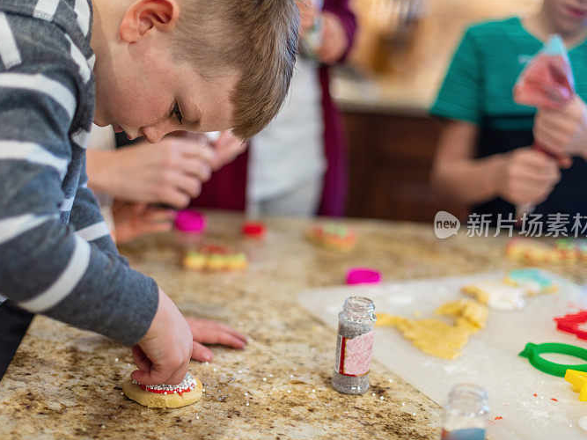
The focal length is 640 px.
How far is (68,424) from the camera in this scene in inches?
25.5

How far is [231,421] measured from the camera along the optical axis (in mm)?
689

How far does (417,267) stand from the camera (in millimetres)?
1309

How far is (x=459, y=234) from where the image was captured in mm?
1559

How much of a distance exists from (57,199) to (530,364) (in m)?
0.65

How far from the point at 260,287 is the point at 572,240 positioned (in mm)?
779

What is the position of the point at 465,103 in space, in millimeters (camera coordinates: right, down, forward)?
(406, -276, 1531)

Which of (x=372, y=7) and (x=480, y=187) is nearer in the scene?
(x=480, y=187)

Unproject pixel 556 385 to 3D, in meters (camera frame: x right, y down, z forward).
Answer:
(0.33, 0.21, 0.82)

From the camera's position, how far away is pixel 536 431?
2.34 ft

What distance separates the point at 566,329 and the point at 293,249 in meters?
0.56

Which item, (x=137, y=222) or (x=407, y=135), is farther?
(x=407, y=135)

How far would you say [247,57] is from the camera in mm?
705

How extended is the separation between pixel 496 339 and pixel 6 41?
754mm

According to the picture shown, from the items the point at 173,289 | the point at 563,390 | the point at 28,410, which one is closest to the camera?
the point at 28,410

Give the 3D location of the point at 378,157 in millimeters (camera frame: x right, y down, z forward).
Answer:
(388, -283, 2933)

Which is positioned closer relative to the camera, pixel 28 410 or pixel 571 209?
pixel 28 410

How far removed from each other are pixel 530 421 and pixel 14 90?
0.64 meters

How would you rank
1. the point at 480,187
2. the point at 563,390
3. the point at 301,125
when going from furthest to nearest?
the point at 301,125, the point at 480,187, the point at 563,390

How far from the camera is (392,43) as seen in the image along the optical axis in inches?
132

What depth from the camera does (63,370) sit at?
2.51 ft

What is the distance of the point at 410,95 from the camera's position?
316cm

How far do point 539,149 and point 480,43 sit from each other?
15.8 inches
